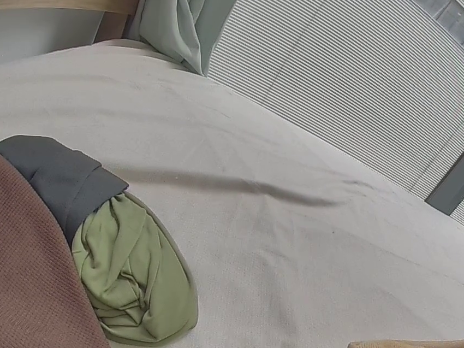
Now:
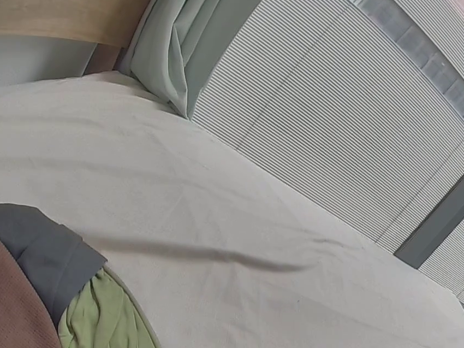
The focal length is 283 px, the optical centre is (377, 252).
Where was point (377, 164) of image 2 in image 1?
[402, 107]
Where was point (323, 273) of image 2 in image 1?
[356, 211]
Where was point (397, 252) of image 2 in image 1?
[427, 199]
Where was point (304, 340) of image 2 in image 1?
[342, 269]
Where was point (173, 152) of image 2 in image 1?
[192, 101]
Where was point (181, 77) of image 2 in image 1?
[192, 34]
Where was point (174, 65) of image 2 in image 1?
[184, 23]
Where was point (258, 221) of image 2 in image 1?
[285, 161]
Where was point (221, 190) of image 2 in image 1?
[245, 133]
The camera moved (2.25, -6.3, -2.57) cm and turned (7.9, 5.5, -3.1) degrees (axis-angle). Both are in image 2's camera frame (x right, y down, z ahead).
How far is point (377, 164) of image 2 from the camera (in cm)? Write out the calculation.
Same point in image 1: (402, 107)
Lens distortion: too large to triangulate
Depth ≈ 128.6 cm
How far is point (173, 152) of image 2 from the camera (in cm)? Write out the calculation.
Same point in image 1: (192, 101)
Lens distortion: too large to triangulate
Depth ≈ 58.9 cm
